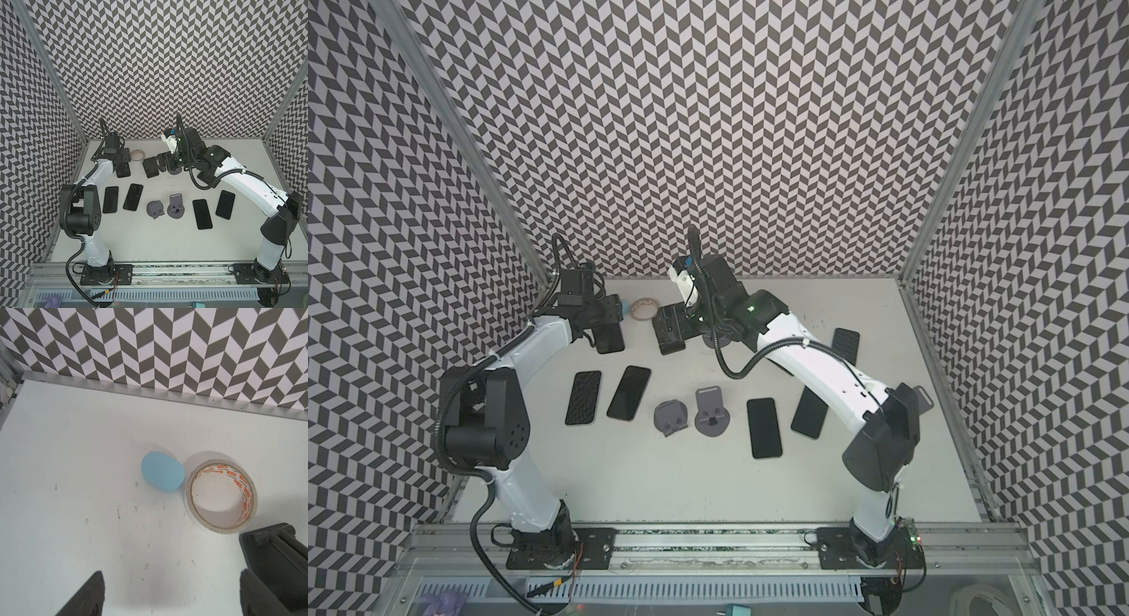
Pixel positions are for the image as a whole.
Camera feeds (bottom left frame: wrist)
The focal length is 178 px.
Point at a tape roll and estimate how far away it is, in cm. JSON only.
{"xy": [249, 502], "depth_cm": 23.9}
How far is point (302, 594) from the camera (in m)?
0.212
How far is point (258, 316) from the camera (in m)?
0.221
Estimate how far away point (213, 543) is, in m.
0.235
